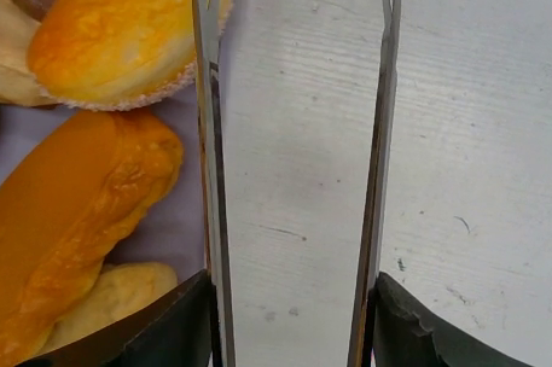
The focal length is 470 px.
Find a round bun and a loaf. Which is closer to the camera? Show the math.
Round bun: pixel (112, 46), depth ≈ 20.2 cm
Loaf: pixel (27, 258), depth ≈ 22.3 cm
Compare the depths: 20.2 < 22.3
Answer: round bun
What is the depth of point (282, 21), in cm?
26.6
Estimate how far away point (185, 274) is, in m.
0.296
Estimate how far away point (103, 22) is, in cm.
20.1
